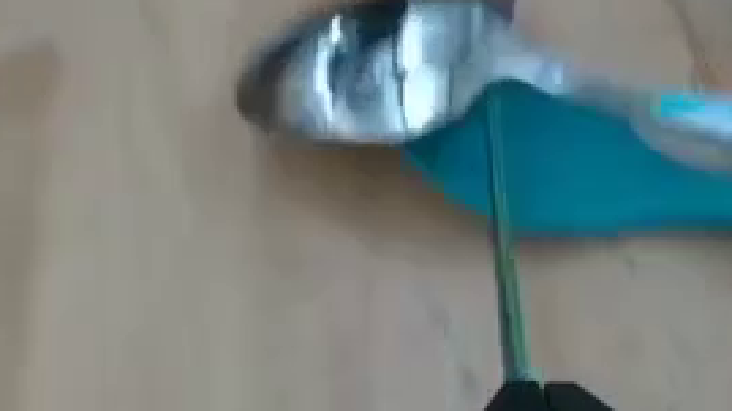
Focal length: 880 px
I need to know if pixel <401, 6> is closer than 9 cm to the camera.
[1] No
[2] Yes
1
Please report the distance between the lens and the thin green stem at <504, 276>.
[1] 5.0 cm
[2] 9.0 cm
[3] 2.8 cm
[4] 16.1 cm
4
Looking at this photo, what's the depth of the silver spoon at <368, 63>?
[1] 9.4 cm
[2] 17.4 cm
2
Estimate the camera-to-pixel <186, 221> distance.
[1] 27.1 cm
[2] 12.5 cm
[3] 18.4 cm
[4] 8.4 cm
3
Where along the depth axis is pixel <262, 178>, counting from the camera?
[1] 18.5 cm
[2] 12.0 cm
1
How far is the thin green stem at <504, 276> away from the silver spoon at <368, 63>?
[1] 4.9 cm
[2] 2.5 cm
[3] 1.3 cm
1
